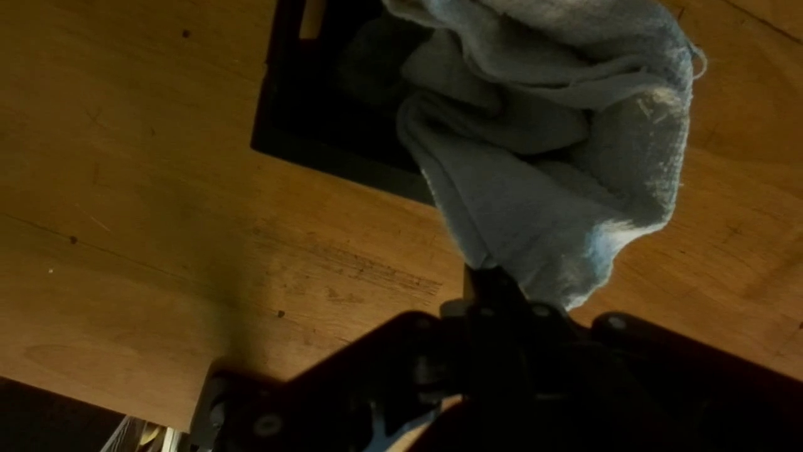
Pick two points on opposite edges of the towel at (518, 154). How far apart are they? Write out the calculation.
Real size ~ 8.9 cm
Opposite edges: (412, 154), (682, 154)
Size in the image = 682 - 412 = 270 px
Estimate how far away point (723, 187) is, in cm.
30.6
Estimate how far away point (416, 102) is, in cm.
19.6
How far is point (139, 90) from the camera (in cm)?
28.5
